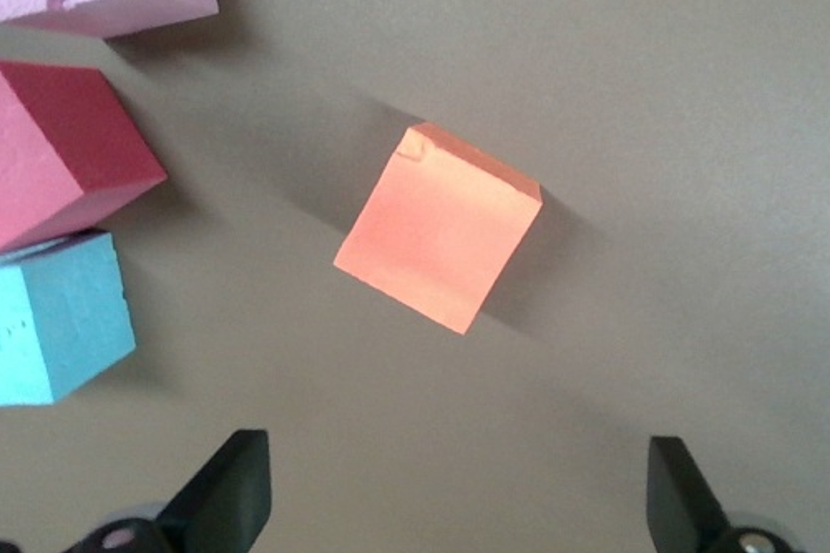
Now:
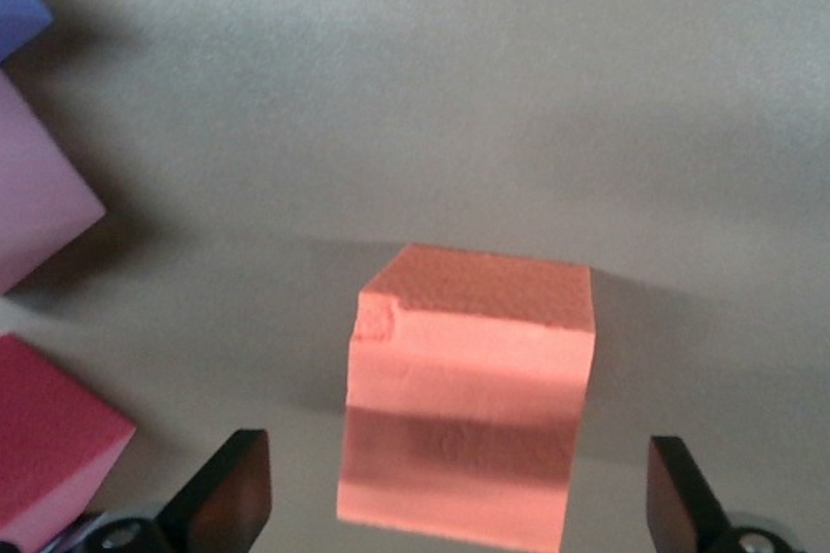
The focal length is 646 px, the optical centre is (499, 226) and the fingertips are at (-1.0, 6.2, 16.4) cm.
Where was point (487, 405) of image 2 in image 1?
[460, 223]
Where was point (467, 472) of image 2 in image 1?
[429, 263]
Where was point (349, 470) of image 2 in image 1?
[358, 232]
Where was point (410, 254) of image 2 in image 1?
[430, 127]
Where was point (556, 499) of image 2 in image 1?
[472, 307]
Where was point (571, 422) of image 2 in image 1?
[504, 255]
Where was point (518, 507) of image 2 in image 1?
[450, 299]
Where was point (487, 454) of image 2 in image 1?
[447, 256]
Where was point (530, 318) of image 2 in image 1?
[507, 180]
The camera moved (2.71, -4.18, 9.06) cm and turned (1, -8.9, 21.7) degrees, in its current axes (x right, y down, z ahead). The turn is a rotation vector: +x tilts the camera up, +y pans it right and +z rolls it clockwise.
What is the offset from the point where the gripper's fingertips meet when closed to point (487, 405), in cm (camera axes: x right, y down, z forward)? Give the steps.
In image 1: (460, 223)
Lens distortion: small
With the camera's turn undone = (460, 223) rotated by (-1, 8.9, -21.7) degrees = (562, 230)
Disparity in y = 230 - 405 = -175 px
Pixels from centre = 230 - 226 = 4 px
Depth = (focal length * move down - pixels from centre * move ahead) / disparity = (646 * (-4.18) - 4 * 9.06) / (-175) = (-2700.28 - 36.24) / (-175) = -2736.52 / (-175) = 15.6 cm
Right of the camera = (x - centre x) * depth / focal length = (487 - 499) * 15.6 / 646 = -0.3 cm
Down from the camera = (y - centre y) * depth / focal length = (405 - 226) * 15.6 / 646 = 4.3 cm
Offset = (right, down, depth) - fingertips = (-0.3, 4.3, 15.6) - (-1.0, 6.2, 16.4) = (0.7, -1.9, -0.8) cm
Would the fingertips close on that exact spot? no
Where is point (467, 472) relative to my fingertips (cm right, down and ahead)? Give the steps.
In image 1: (429, 263)
Lens distortion: small
With the camera's turn undone = (429, 263) rotated by (-1, 8.9, -21.7) degrees = (548, 278)
Disparity in y = 278 - 472 = -194 px
Pixels from centre = 278 - 226 = 52 px
Depth = (focal length * move down - pixels from centre * move ahead) / disparity = (646 * (-4.18) - 52 * 9.06) / (-194) = (-2700.28 - 471.12) / (-194) = -3171.4 / (-194) = 16.3 cm
Right of the camera = (x - centre x) * depth / focal length = (467 - 499) * 16.3 / 646 = -0.8 cm
Down from the camera = (y - centre y) * depth / focal length = (472 - 226) * 16.3 / 646 = 6.2 cm
Offset = (right, down, depth) - fingertips = (-0.8, 6.2, 16.3) - (-1.0, 6.2, 16.4) = (0.2, 0.0, -0.1) cm
Would the fingertips close on that exact spot? yes
